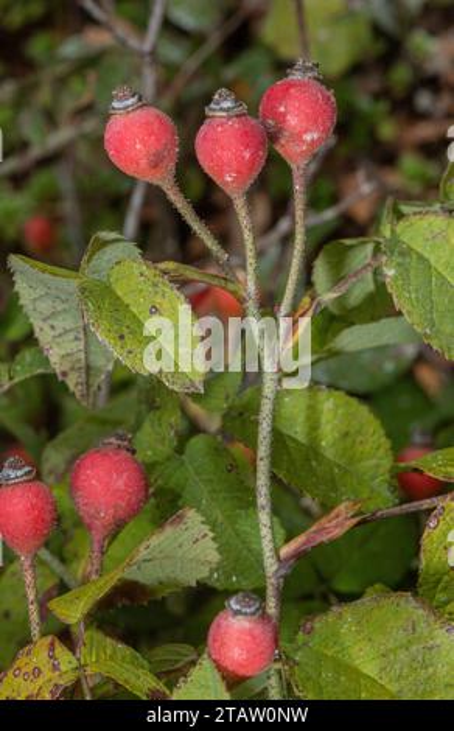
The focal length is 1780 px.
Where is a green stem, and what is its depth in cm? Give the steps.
Position in the image: (266, 428)
Opposite edges: (271, 694), (294, 167)
Size in pixels = sqrt((294 - 271)^2 + (694 - 167)^2) = 528 px
Real size: about 9.3 cm
Distance = focal length * real size / size in pixels = 1780 * 9.3 / 528 = 31.4 cm
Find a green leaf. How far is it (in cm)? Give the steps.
Position in the image: (151, 565)
Opposite edges: (55, 613), (210, 535)
Size in pixels = sqrt((210 - 55)^2 + (613 - 535)^2) = 174 px
Real size: about 3.2 cm
Distance = focal length * real size / size in pixels = 1780 * 3.2 / 174 = 32.7 cm
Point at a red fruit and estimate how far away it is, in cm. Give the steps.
Position in the image: (230, 143)
Opposite edges: (223, 89), (238, 195)
Size in pixels = sqrt((238 - 223)^2 + (195 - 89)^2) = 107 px
Real size: about 1.9 cm
Distance = focal length * real size / size in pixels = 1780 * 1.9 / 107 = 31.6 cm
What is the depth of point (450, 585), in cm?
32.1
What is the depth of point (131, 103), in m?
0.310
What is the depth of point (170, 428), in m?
0.364
